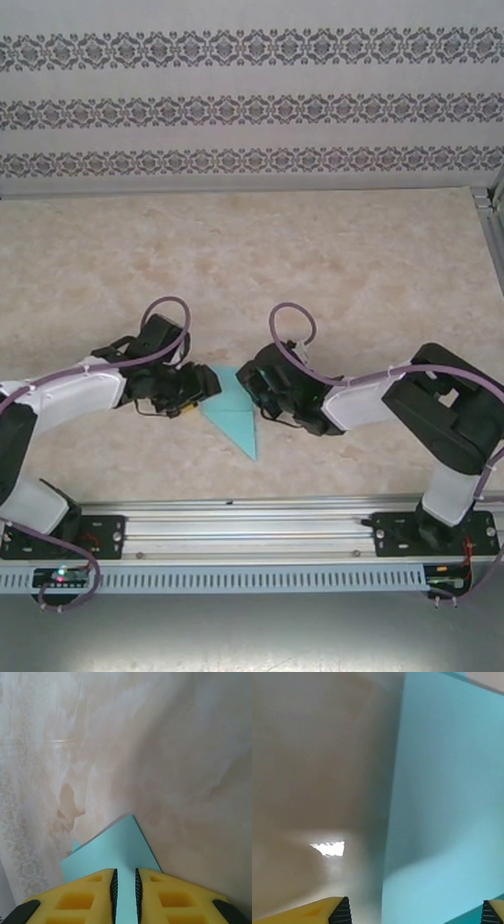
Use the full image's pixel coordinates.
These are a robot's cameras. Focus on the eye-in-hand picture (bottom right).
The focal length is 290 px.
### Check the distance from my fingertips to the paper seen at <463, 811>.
4.9 centimeters.

